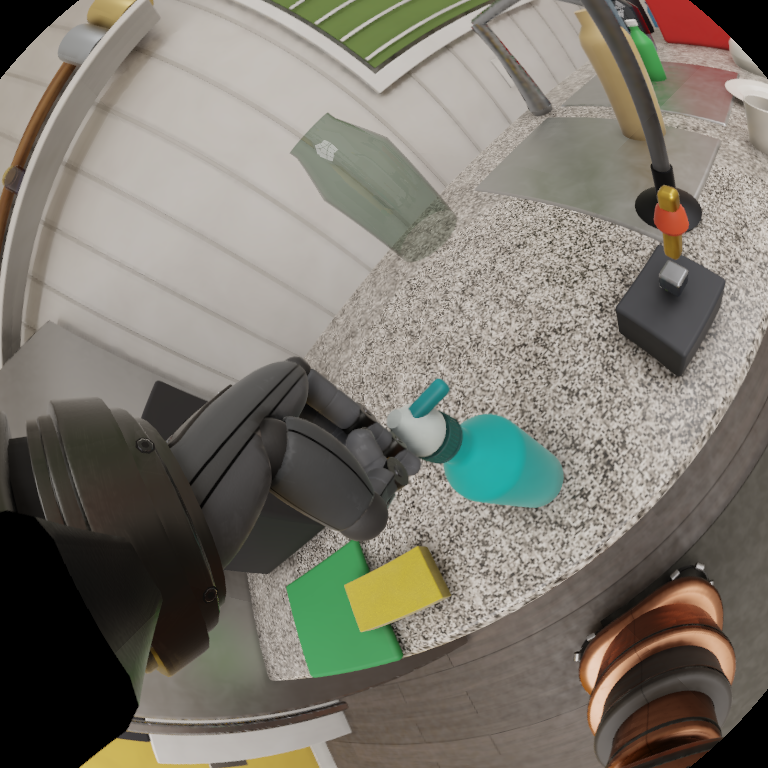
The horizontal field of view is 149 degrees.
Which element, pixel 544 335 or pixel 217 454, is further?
pixel 544 335

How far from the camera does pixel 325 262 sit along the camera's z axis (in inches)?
41.54

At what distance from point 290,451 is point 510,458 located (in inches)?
6.06

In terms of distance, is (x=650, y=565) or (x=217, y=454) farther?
(x=650, y=565)

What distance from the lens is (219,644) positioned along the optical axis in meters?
0.447

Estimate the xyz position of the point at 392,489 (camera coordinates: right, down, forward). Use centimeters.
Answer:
(0.3, 4.1, 11.1)

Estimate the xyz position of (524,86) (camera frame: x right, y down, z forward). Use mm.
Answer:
(394, -835, 455)

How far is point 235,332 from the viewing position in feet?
3.562

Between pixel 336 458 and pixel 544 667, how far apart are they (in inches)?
55.90

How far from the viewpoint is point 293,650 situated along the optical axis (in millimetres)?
437

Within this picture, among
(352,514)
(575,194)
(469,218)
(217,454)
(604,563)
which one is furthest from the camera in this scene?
(604,563)

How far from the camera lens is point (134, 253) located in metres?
0.732

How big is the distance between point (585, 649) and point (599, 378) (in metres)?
0.978

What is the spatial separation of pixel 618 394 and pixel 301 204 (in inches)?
41.76

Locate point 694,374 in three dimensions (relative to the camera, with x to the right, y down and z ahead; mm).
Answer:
(338, -10, 194)

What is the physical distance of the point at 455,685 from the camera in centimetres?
84.0

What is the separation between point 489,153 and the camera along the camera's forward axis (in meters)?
0.627

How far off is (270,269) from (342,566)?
3.256 feet

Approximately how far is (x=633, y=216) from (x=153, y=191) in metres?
1.291

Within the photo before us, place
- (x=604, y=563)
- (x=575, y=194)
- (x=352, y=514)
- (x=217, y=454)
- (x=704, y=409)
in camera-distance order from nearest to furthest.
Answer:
(x=217, y=454)
(x=352, y=514)
(x=704, y=409)
(x=575, y=194)
(x=604, y=563)

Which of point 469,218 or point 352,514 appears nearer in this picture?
point 352,514

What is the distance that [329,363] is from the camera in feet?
2.491

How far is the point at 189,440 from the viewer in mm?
59
